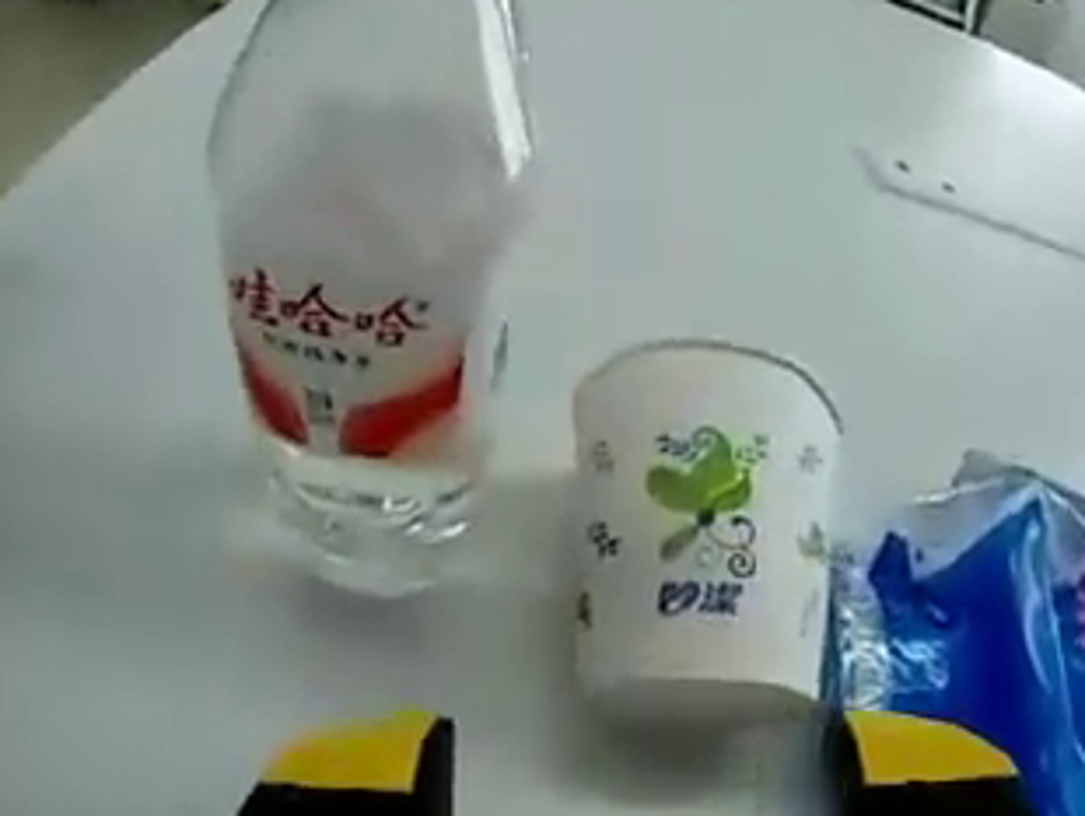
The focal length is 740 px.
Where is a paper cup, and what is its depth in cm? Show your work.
Location: (701, 439)
Opposite edges: (579, 530), (827, 530)
Size in pixels = 827 - 579 = 248 px
Physical size ≈ 5.6 cm
Distance from the camera = focal length × physical size / size in pixels = 740 × 5.6 / 248 = 16.7 cm
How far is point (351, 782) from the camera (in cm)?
8.2
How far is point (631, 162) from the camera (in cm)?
35.9
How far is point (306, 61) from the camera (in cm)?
8.5
